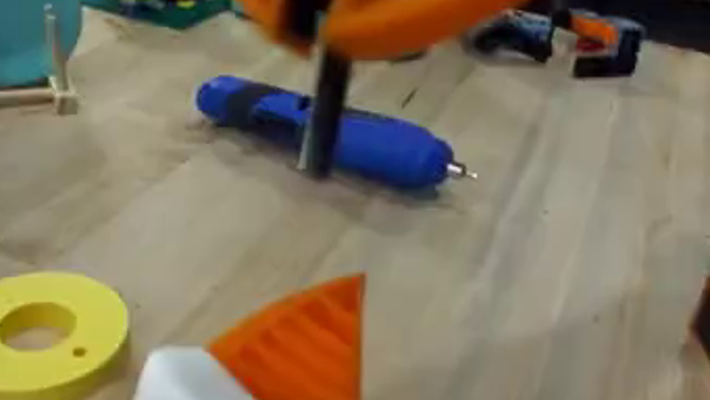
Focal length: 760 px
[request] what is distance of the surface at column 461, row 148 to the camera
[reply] 632 millimetres
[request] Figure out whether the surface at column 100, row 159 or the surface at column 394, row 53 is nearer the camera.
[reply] the surface at column 394, row 53
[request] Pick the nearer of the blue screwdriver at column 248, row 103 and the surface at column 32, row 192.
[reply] the surface at column 32, row 192
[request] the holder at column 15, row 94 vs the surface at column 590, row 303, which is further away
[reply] the holder at column 15, row 94
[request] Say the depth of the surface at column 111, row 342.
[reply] 371 millimetres
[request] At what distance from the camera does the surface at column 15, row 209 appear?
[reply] 486 millimetres
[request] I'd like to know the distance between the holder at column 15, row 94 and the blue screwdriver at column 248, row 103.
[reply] 185 millimetres
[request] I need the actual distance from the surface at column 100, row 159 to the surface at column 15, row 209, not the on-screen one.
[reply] 80 millimetres
